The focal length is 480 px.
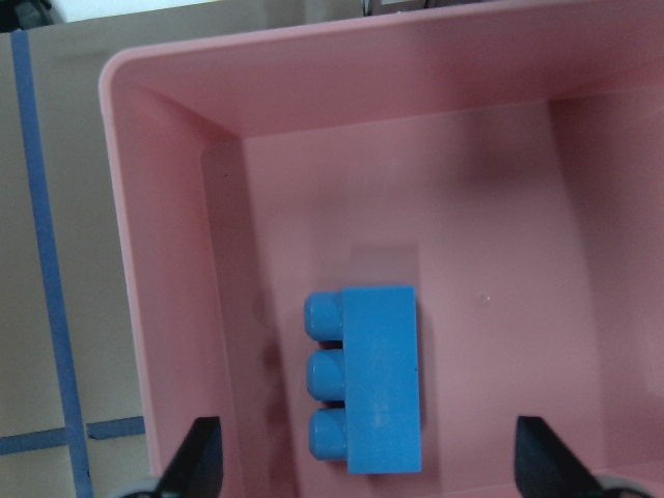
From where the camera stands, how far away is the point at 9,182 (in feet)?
0.921

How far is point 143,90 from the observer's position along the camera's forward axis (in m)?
0.196

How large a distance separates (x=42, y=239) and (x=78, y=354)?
7.1 cm

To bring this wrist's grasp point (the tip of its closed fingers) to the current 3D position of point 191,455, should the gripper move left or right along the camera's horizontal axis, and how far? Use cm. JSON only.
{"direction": "left", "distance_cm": 4.8}

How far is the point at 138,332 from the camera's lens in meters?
0.178

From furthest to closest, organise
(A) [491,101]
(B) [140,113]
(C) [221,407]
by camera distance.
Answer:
(A) [491,101] → (C) [221,407] → (B) [140,113]

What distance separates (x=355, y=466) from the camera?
246 millimetres

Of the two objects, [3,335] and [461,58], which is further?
[3,335]

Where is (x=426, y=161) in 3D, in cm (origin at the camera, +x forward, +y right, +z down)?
(28.3, 5.4, -5.3)

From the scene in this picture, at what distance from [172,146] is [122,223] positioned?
0.232 feet

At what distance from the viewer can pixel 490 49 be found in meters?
0.213

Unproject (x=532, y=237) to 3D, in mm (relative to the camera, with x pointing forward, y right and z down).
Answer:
(283, 116, -8)

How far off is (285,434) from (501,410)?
12.7 cm

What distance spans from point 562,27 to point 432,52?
0.055 m

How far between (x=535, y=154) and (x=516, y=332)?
10.6 centimetres

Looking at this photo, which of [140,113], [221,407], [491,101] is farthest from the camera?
[491,101]

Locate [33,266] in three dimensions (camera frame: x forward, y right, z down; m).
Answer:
(0.280, -0.176, 0.009)

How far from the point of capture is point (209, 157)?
280mm

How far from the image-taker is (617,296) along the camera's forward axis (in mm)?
283

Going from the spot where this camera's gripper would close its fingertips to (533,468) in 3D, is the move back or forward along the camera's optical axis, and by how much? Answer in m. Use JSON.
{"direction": "back", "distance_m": 0.029}

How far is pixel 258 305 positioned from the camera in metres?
0.280

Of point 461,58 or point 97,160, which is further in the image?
point 97,160

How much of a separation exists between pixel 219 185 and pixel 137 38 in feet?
0.325

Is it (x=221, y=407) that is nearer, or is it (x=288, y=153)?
(x=221, y=407)

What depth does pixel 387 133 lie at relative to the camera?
0.929 feet

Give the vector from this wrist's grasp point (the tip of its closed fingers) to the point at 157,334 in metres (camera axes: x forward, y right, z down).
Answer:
(0.029, -0.082, -0.025)

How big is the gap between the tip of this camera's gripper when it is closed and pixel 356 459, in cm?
10.0
